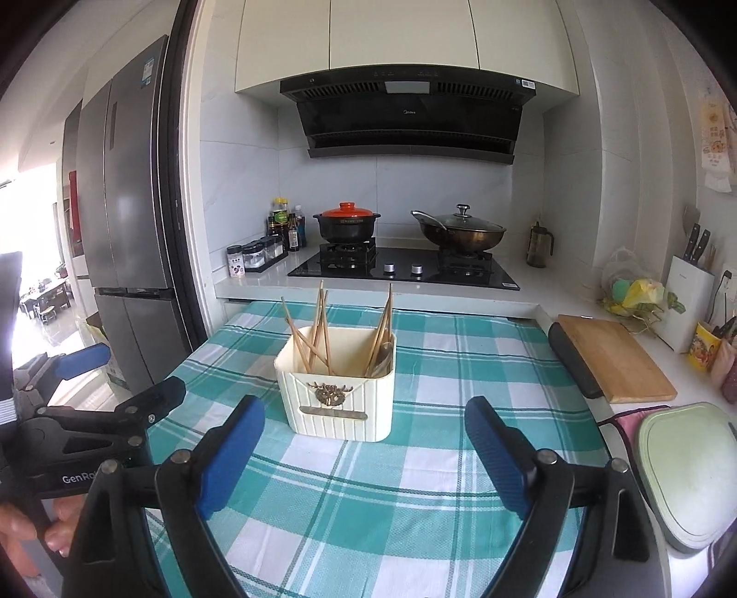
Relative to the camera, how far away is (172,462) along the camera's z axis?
7.0cm

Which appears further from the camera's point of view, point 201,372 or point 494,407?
point 201,372

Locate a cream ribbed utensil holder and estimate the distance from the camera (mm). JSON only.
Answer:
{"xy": [341, 399], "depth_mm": 354}

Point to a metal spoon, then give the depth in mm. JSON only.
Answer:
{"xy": [383, 354], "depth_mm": 415}

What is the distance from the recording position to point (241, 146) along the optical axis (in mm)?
882

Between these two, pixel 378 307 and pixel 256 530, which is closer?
pixel 256 530

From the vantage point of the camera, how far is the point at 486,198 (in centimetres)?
109.7

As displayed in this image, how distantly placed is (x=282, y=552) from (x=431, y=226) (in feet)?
2.971

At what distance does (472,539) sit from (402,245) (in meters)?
1.182

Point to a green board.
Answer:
(687, 469)

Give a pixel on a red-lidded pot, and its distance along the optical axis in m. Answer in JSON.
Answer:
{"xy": [347, 223], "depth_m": 0.940}

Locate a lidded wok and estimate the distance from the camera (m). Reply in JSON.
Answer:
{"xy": [460, 229], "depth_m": 0.813}

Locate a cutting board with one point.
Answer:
(612, 354)

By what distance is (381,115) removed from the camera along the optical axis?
886 mm

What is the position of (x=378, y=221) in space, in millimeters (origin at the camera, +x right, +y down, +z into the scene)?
(69, -444, 1248)

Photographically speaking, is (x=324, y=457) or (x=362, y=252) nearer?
(x=324, y=457)

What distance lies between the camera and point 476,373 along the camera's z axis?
20.78 inches

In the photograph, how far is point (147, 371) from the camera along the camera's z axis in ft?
3.739

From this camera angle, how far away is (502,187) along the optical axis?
1.057m

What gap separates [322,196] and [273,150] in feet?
1.105

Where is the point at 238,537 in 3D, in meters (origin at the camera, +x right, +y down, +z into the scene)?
(-0.151, 0.264, 0.240)

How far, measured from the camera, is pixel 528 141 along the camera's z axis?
0.930 metres

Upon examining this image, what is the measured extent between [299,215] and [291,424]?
106.9 cm
